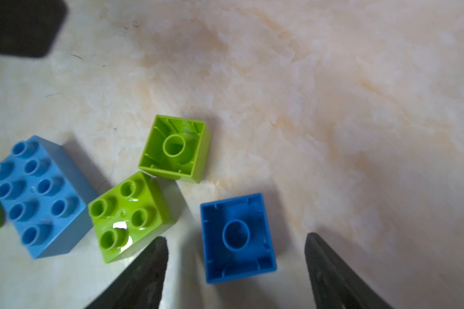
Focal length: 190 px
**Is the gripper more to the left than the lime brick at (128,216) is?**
No

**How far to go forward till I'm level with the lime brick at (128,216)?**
The lime brick at (128,216) lies ahead of the gripper tips, along the gripper axis, by 8 mm.

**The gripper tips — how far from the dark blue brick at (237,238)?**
The distance from the fingertips to the dark blue brick at (237,238) is 4 mm.

